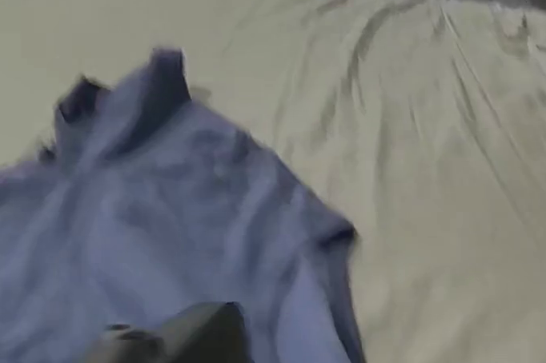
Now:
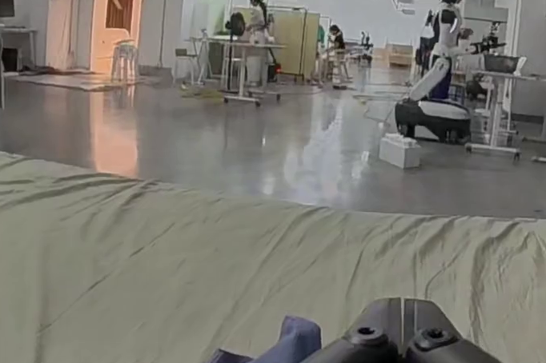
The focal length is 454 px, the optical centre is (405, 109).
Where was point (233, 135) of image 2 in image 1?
out of view
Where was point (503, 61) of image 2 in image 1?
out of view
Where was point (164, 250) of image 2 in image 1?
[62, 16]
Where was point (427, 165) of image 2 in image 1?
out of view
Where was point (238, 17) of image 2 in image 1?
out of view
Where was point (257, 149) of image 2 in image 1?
out of view
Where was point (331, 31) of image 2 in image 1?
out of view
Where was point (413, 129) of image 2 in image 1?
out of view
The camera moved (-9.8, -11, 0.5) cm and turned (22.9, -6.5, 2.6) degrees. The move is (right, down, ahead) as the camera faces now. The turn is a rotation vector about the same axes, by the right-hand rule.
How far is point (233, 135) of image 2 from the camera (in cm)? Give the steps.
Same point in image 1: out of view, so can't triangulate
Depth by eye ≈ 384.7 cm
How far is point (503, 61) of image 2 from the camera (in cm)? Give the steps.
Same point in image 1: out of view, so can't triangulate
Depth by eye ≈ 414.8 cm
